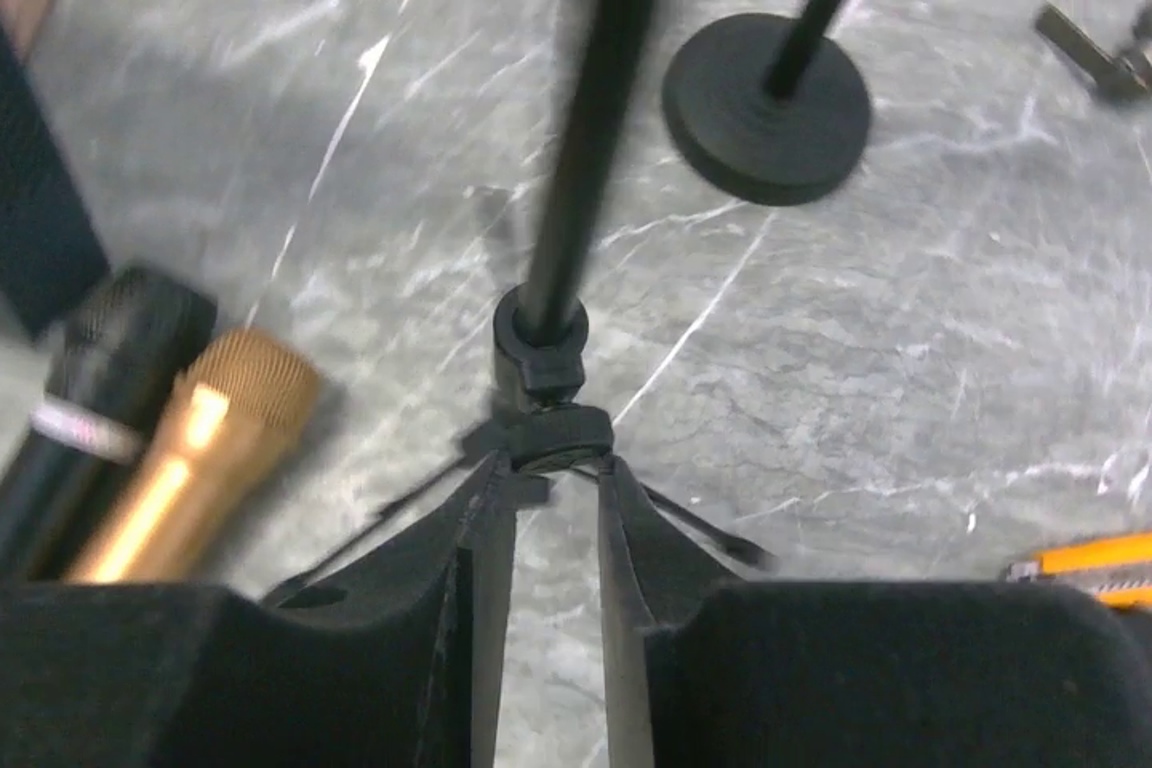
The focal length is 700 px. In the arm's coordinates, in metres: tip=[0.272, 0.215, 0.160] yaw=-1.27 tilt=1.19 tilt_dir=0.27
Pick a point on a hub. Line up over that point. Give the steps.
Hub: at (556, 434)
Where the gripper would land: (555, 468)
Gap right in the picture ~ 0.000 m
Gap up in the picture ~ 0.006 m
Picture right, in the arm's axes = (cos(yaw), sin(yaw)) = (cos(-1.27), sin(-1.27)) = (0.296, -0.955)
Picture up, in the arm's axes = (-sin(yaw), cos(yaw)) = (0.955, 0.296)
Move = gap right * picture right + gap up * picture up = 0.000 * (0.296, -0.955) + 0.006 * (0.955, 0.296) = (0.006, 0.002) m
Goal = tip + move = (0.272, 0.215) + (0.006, 0.002) = (0.278, 0.217) m
Distance to move = sqrt(0.006**2 + 0.002**2) = 0.006 m
Lined up to begin with (within 0.02 m)? 0.006 < 0.02, so yes
